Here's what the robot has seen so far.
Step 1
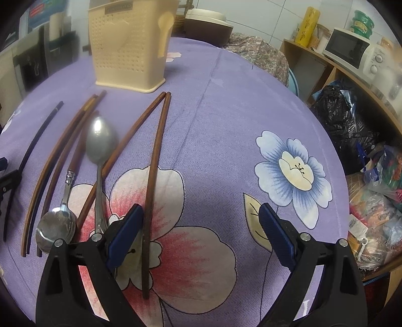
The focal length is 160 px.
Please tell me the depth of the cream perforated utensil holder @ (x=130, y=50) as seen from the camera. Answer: 16.0 centimetres
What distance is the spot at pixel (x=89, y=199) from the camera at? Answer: 10.7 centimetres
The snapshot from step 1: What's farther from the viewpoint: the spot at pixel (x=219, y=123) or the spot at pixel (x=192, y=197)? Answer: The spot at pixel (x=219, y=123)
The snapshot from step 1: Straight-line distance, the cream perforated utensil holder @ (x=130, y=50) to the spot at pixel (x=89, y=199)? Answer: 19.8 centimetres
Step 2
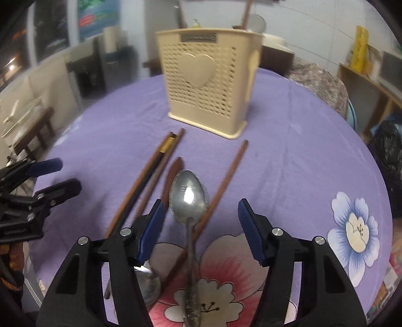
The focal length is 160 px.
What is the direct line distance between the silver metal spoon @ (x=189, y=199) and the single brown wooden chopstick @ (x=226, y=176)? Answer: 5.8 centimetres
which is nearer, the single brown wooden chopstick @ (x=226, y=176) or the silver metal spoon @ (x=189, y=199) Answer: The silver metal spoon
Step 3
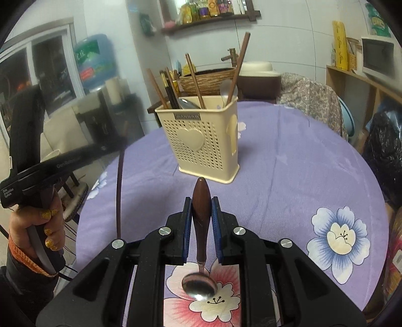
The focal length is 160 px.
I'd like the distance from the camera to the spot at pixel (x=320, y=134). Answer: 35.4 centimetres
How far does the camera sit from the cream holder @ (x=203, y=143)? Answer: 26.4 centimetres
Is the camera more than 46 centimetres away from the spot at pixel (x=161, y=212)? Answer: No
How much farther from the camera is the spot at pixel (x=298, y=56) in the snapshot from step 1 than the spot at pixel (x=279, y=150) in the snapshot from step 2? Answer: 62.8 centimetres
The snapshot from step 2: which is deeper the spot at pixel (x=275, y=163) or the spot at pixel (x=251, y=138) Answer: The spot at pixel (x=251, y=138)
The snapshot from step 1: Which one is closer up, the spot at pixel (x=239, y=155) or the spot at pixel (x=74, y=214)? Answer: The spot at pixel (x=74, y=214)
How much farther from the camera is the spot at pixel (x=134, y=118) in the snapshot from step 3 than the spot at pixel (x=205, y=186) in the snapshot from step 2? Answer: 87.6 centimetres
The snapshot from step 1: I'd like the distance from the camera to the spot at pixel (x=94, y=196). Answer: 11.1 centimetres
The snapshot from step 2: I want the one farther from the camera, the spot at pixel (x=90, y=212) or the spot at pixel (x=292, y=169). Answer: The spot at pixel (x=292, y=169)
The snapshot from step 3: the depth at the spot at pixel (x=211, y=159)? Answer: 28.4 centimetres
